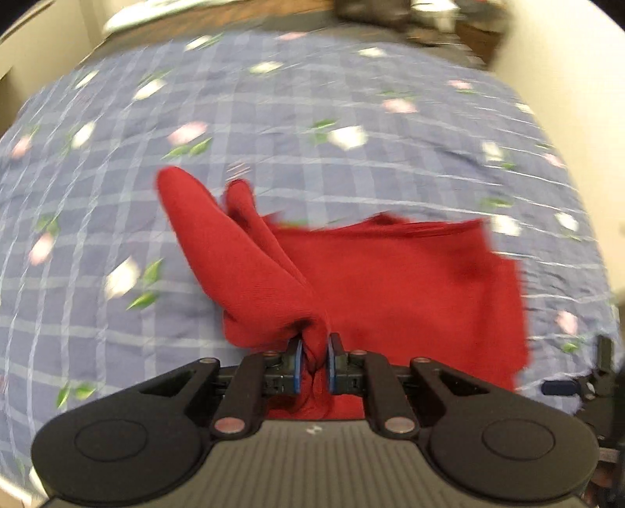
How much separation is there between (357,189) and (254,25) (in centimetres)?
75.7

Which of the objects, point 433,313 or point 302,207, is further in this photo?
point 302,207

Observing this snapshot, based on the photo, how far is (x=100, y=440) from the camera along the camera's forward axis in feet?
0.142

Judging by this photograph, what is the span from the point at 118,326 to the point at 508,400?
0.350 meters

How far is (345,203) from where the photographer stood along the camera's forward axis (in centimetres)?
36.9

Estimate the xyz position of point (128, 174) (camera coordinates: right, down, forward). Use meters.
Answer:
(-0.284, -0.147, 0.356)

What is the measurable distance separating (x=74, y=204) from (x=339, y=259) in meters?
0.414

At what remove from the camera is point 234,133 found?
1.312ft

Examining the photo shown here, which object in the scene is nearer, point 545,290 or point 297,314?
point 297,314

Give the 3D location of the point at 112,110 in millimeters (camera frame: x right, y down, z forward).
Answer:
(-401, -319, 400)

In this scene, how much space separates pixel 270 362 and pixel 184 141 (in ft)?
1.359

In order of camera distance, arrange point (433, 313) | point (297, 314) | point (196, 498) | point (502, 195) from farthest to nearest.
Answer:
point (502, 195) > point (433, 313) > point (297, 314) > point (196, 498)

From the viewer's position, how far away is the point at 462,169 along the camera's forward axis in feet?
1.396

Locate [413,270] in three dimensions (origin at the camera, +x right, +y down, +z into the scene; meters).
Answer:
(0.114, -0.001, 0.322)

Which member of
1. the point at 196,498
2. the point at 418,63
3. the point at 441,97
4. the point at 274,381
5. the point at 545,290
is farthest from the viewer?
the point at 418,63

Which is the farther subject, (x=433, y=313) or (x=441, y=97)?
(x=441, y=97)

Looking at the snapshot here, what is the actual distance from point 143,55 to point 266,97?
424 mm

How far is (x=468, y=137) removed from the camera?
0.458 metres

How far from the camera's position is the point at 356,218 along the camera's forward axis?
361mm

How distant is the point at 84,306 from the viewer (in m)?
0.274

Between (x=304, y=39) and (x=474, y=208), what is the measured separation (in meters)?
0.558

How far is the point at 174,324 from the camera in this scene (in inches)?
11.15

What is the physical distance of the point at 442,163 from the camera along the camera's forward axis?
0.423m
